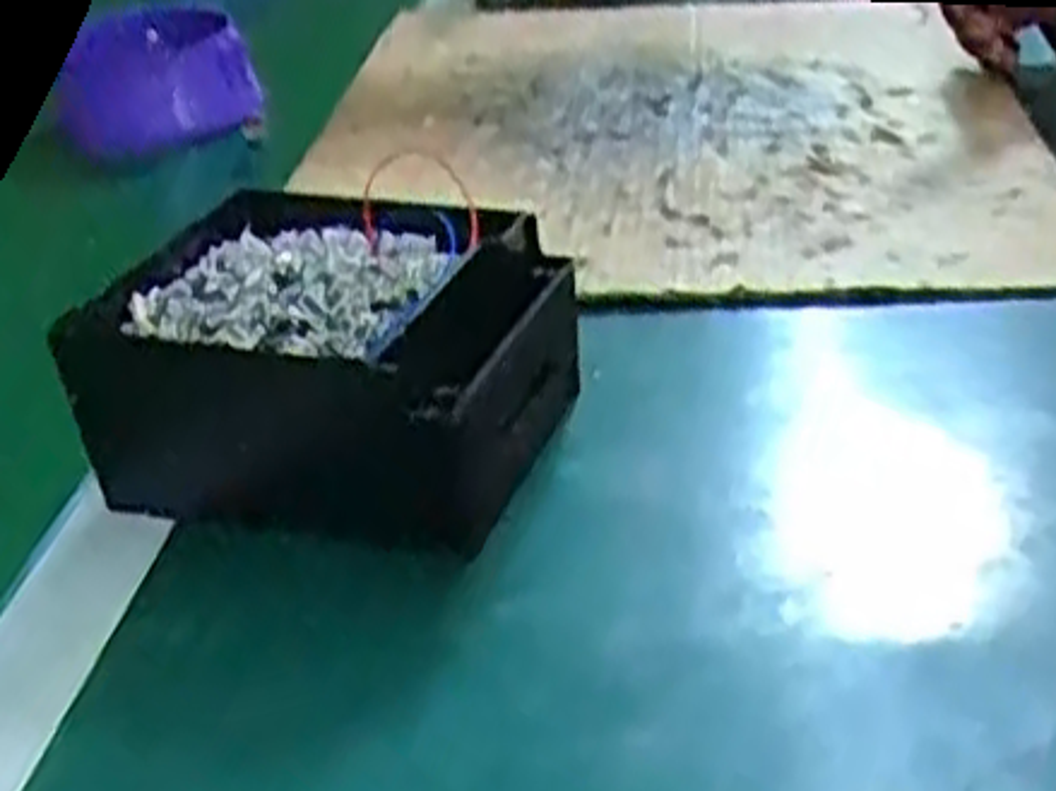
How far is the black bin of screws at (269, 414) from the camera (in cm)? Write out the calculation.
Opposite edges: (46, 338), (578, 384)
Real size ≈ 19.8 cm
Size in pixels = √((578 − 46)² + (384 − 338)²) = 534 px
Focal length ≈ 1400 px
Depth = focal length × real size / size in pixels = 1400 × 19.8 / 534 = 51.9 cm
